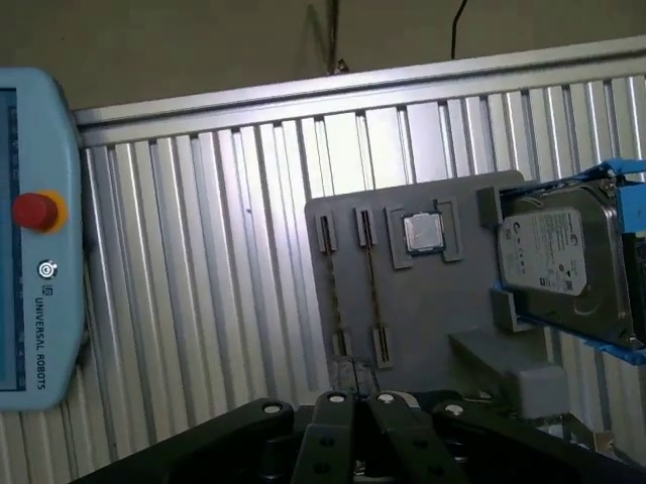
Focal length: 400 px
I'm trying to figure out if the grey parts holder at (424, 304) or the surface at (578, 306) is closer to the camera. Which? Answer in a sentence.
Pretty sure it's the surface at (578, 306).
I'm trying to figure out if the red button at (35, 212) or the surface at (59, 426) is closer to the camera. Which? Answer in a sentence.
Pretty sure it's the red button at (35, 212).
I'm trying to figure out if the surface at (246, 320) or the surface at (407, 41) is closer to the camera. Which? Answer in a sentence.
Pretty sure it's the surface at (246, 320).
